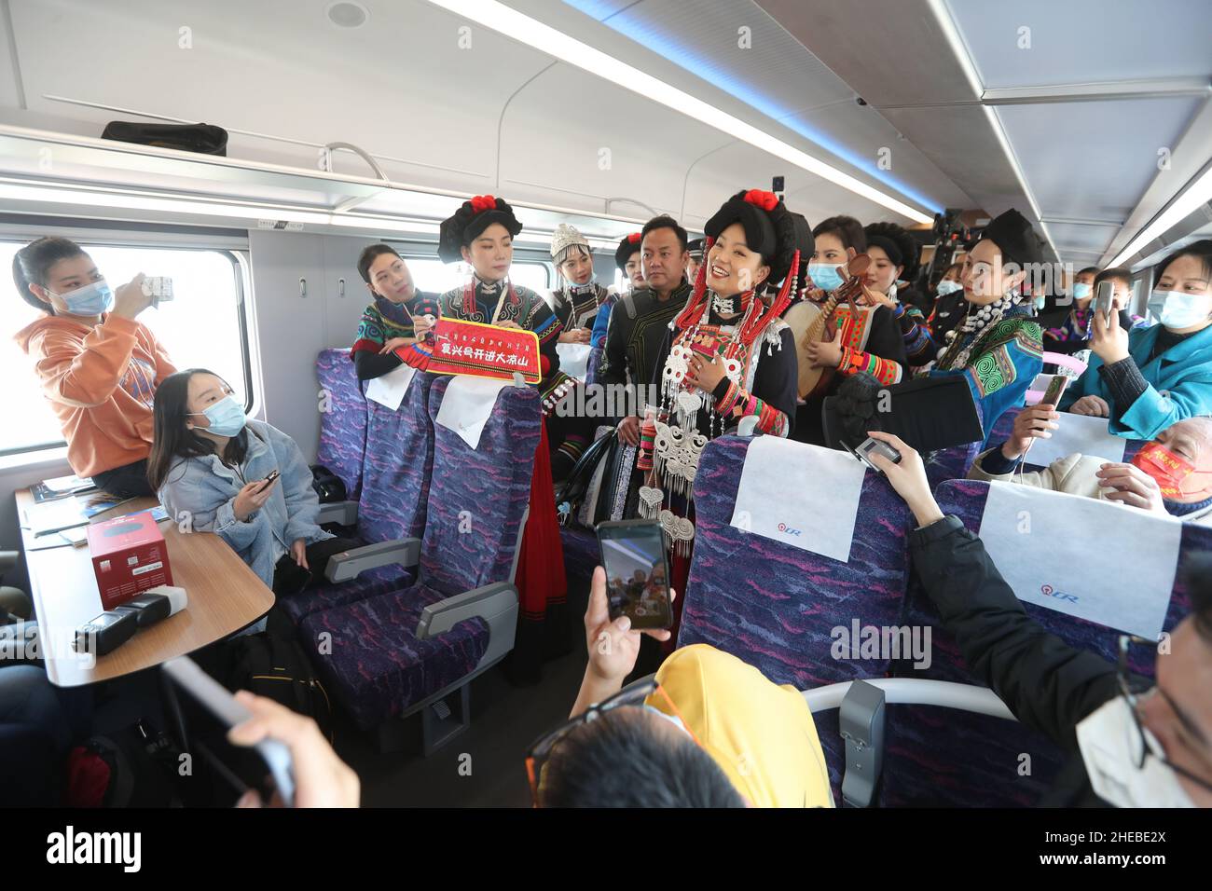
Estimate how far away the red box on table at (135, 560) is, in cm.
170.4
